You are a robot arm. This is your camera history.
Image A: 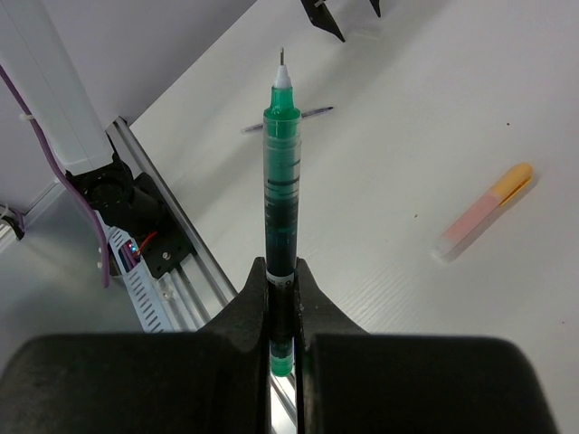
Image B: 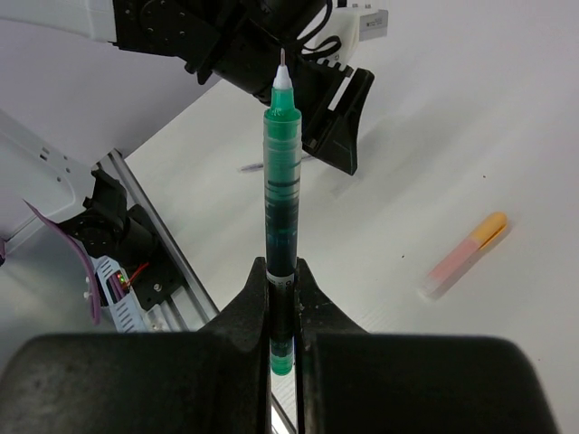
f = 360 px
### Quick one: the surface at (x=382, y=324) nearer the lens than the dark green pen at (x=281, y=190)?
no

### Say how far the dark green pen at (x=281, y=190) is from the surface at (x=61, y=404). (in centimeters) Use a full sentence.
The real-world distance between the dark green pen at (x=281, y=190) and the surface at (x=61, y=404) is approximately 7 cm.

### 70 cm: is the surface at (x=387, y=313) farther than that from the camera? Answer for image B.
no

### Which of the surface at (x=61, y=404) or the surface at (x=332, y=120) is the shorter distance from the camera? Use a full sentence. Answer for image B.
Of the surface at (x=61, y=404) and the surface at (x=332, y=120), nearest the camera position is the surface at (x=61, y=404).

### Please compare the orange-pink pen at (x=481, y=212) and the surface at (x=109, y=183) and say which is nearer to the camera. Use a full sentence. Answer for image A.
The nearer to the camera, of the orange-pink pen at (x=481, y=212) and the surface at (x=109, y=183), is the orange-pink pen at (x=481, y=212).

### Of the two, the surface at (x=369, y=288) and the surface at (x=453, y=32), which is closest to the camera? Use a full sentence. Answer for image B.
Between the surface at (x=369, y=288) and the surface at (x=453, y=32), the lens is nearest to the surface at (x=369, y=288).

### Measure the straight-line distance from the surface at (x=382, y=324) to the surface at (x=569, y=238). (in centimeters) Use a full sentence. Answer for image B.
Measured in 3D, the distance from the surface at (x=382, y=324) to the surface at (x=569, y=238) is 20 cm.

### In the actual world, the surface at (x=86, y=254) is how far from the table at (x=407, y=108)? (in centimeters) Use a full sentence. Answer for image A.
The vector from the surface at (x=86, y=254) to the table at (x=407, y=108) has a length of 54 cm.

